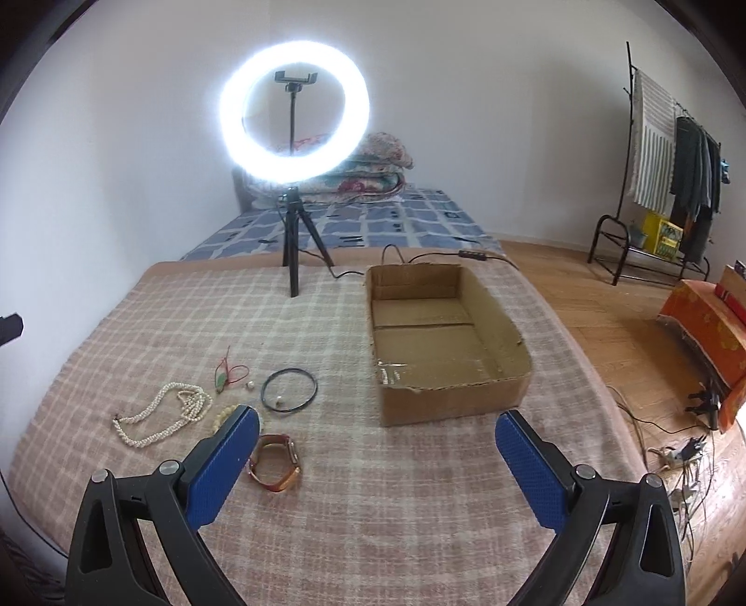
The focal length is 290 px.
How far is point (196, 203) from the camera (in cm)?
82.2
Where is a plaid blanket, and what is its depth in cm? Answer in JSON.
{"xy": [413, 514], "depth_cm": 21.3}
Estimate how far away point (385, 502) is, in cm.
22.2
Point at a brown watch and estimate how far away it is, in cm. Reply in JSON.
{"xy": [270, 438], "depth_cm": 26.2}
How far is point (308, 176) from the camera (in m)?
0.45
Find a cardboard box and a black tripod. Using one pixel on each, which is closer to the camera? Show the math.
Cardboard box: at (449, 354), depth ≈ 37.3 cm
Black tripod: at (293, 85), depth ≈ 33.1 cm
Comparison: 33.1 < 37.3
Closer: black tripod
